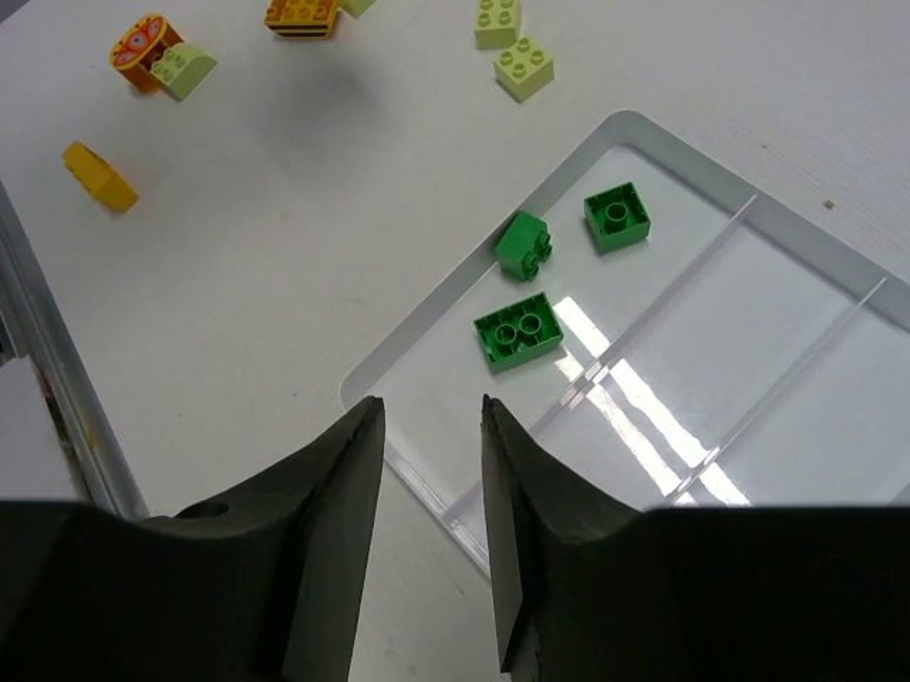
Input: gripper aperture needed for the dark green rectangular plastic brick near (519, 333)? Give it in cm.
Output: 4.7 centimeters
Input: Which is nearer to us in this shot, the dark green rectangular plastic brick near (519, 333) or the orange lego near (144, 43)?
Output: the dark green rectangular plastic brick
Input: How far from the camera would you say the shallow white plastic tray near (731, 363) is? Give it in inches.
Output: 12.9 inches
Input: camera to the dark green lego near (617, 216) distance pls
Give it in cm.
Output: 35.9 centimeters
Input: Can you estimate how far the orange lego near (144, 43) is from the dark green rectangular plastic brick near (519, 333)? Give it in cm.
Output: 43.5 centimeters
